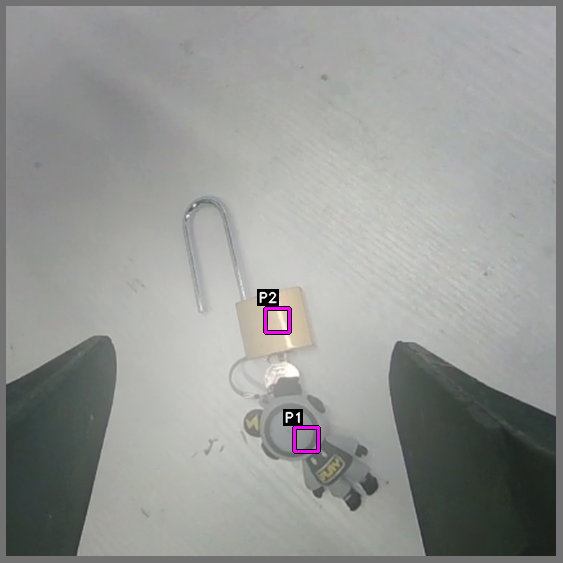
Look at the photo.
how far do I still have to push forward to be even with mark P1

1.4 centimetres

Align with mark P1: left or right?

right

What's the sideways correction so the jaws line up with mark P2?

0.9 centimetres to the right

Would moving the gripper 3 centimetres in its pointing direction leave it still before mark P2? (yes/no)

yes

